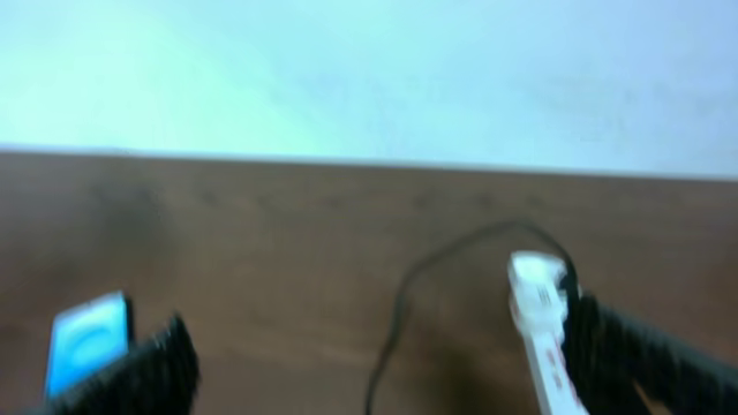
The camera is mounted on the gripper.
[request] I'd like the distance from the camera to the point at column 34, row 306. I need it in centimetres. No need to be exact. Just the number.
[reply] 43
[request] Is it the case that the point at column 216, row 85 lies farther from the camera than the point at column 489, row 327? Write 1 for yes and 0 for no.
[reply] 1
[request] For this image, is the camera closer to the point at column 495, row 204 or not, when compared with the point at column 119, row 152? Write 1 for yes and 0 for no.
[reply] 1
[request] I'd like the distance from the camera to the point at column 434, row 135. I need it in centimetres. No need to be exact. Just the number.
[reply] 58
[request] Compute the norm of the vector from the point at column 489, row 327 to the point at column 34, row 306. I need it in centimetres. No need to be exact. Just the number.
[reply] 52
[request] What is the direct line distance between the point at column 495, row 204 and the point at column 216, row 85 (centimetres)? No need to be exact. Just the number.
[reply] 46
[request] Camera distance of the point at column 150, row 190 (centimetres)? No need to be exact. Just the number.
[reply] 59
